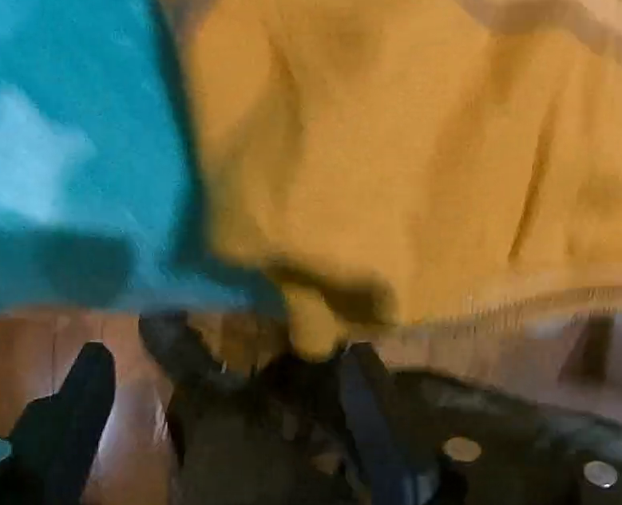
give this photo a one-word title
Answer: fabrics
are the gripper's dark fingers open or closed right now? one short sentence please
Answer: the gripper is open, with a gap between its two dark fingers.
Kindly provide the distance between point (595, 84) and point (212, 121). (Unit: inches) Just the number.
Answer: 6.8
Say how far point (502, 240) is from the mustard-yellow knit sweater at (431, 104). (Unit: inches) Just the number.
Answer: 2.2
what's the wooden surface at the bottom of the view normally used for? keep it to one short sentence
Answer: it looks like a wooden floor, which is normally for walking on and putting things on.
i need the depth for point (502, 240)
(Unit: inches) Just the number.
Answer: 6.8
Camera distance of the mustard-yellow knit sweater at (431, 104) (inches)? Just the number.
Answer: 6.2
